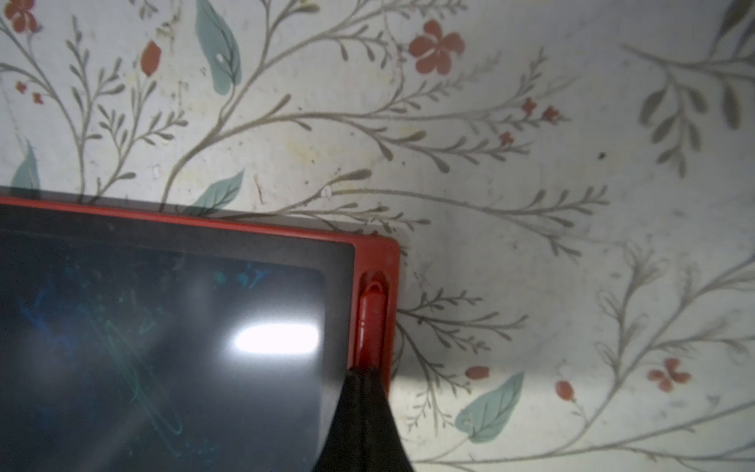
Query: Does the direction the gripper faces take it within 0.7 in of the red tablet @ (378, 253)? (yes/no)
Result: no
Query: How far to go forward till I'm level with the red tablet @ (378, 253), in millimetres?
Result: ~14 mm
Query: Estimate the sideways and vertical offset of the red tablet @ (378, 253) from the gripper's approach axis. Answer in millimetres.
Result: right by 3 mm / up by 42 mm
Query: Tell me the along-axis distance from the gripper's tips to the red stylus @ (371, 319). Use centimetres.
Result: ~0.7 cm
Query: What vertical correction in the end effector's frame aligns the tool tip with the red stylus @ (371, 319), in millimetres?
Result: up by 21 mm
